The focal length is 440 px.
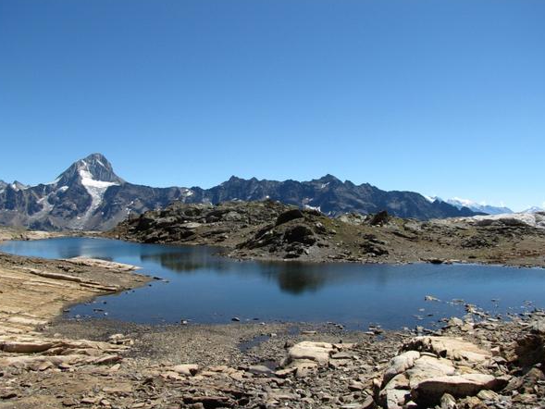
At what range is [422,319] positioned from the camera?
44.3 meters

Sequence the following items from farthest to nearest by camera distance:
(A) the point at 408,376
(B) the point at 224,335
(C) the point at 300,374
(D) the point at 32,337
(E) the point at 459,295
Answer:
(E) the point at 459,295, (B) the point at 224,335, (D) the point at 32,337, (C) the point at 300,374, (A) the point at 408,376

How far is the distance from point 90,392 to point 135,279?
159 ft

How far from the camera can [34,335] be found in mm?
33833

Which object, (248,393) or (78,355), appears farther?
(78,355)

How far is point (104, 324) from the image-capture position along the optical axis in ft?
134

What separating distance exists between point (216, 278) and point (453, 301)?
36.9 m

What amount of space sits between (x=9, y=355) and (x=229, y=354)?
13.9 meters

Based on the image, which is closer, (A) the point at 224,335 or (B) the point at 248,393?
(B) the point at 248,393

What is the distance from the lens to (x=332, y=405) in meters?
19.8

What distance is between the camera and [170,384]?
22.3 meters

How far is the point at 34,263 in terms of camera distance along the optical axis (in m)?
66.2

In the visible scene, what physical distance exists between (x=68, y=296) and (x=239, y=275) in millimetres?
31744

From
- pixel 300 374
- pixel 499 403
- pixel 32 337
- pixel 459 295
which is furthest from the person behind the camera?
pixel 459 295

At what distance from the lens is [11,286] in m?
48.6

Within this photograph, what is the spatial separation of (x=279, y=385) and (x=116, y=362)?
10.8 metres

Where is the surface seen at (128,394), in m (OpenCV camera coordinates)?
(-6.85, 9.03, 20.52)

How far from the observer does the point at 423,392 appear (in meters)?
17.3

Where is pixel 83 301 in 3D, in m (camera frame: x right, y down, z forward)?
(-22.13, 11.36, 50.85)

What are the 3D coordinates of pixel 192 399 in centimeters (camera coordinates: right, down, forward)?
(-365, 895, 1987)

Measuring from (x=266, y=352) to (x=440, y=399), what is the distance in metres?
17.4

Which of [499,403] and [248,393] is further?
[248,393]

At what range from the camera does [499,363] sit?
2106 centimetres
